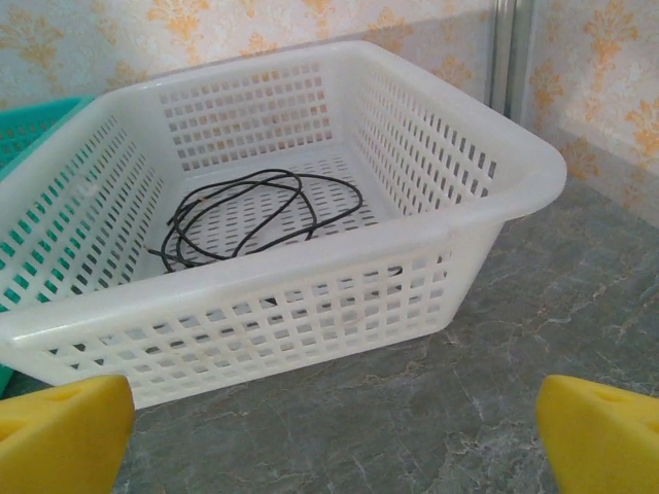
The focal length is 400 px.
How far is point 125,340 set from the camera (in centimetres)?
15.3

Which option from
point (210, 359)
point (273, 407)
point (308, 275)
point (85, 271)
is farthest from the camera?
point (85, 271)

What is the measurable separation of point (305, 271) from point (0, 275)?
0.509 feet

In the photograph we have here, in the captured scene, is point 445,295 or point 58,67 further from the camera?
point 58,67

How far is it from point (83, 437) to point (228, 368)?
0.390 ft

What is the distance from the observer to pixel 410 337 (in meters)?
0.214

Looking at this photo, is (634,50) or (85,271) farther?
(634,50)

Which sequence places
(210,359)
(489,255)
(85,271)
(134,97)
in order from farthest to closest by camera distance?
(134,97) → (489,255) → (85,271) → (210,359)

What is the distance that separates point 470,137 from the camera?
20.6cm

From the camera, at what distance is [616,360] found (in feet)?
0.653

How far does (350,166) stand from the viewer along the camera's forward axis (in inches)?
15.81

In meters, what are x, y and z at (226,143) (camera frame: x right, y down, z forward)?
(-0.114, -0.106, 0.424)

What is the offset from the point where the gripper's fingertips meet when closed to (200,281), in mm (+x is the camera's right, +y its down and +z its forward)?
(-42, -23, 33)

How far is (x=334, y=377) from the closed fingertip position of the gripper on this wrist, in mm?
128

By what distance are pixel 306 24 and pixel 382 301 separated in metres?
0.366

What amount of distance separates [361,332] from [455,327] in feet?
0.214

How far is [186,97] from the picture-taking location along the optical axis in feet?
1.320

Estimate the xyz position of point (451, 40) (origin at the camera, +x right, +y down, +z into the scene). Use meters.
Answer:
(0.137, -0.237, 0.466)

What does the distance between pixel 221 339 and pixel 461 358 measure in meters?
0.125

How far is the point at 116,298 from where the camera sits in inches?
4.92

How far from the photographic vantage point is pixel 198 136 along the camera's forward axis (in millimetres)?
418

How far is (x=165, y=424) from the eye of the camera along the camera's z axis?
0.681ft

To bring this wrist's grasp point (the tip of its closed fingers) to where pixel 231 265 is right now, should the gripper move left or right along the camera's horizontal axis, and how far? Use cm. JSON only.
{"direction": "left", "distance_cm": 3.3}

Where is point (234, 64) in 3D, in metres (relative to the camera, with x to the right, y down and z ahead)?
(-0.100, -0.180, 0.402)

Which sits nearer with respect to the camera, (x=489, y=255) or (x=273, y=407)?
(x=273, y=407)

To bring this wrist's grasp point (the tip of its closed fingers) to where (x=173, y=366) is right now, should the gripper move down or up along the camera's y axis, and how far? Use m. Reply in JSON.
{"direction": "down", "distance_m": 0.020}

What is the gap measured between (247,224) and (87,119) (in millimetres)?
154
